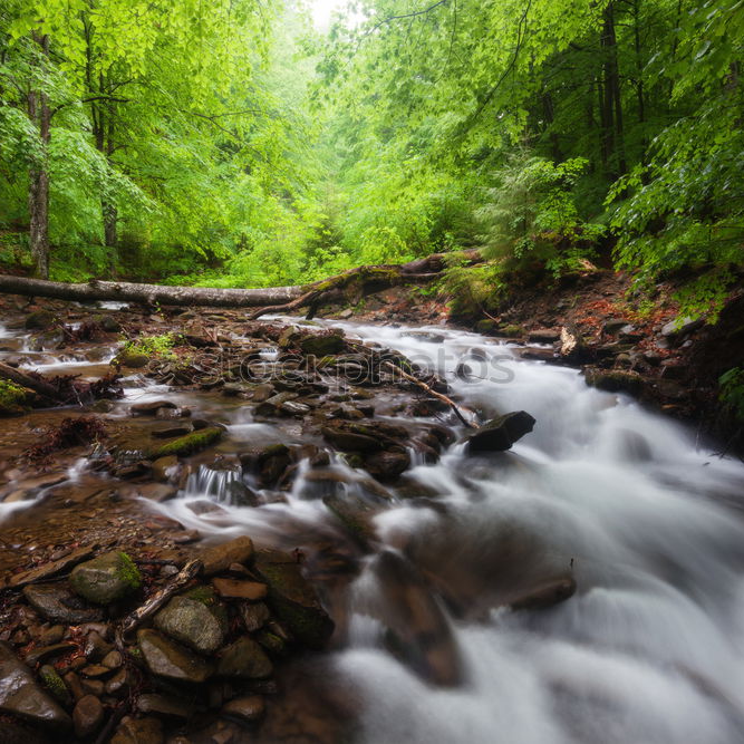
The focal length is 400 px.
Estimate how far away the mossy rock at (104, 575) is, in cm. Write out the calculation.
Opposite edges: (74, 592), (137, 565)
Real size: about 34.8 cm
Size in pixels = sqrt((137 - 74)^2 + (592 - 565)^2) = 69 px
Distance from the camera = focal length * real size / size in pixels = 400 * 34.8 / 69 = 201.7 cm
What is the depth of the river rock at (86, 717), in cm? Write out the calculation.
Opposite edges: (88, 694), (88, 735)
Real size: about 16.0 cm
Size in pixels = 735 - 694 = 41 px
Distance from the camera = focal length * real size / size in pixels = 400 * 16.0 / 41 = 156.1 cm
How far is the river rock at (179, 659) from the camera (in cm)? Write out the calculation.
Opposite edges: (136, 634), (211, 675)
Real size: about 37.1 cm
Size in pixels = sqrt((211 - 136)^2 + (675 - 634)^2) = 85 px
Distance from the camera = focal length * real size / size in pixels = 400 * 37.1 / 85 = 174.6 cm
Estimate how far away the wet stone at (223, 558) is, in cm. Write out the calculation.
Opposite edges: (200, 565), (254, 546)
Real size: about 33.5 cm
Size in pixels = sqrt((254 - 200)^2 + (565 - 546)^2) = 57 px
Distance from the camera = focal length * real size / size in pixels = 400 * 33.5 / 57 = 235.1 cm
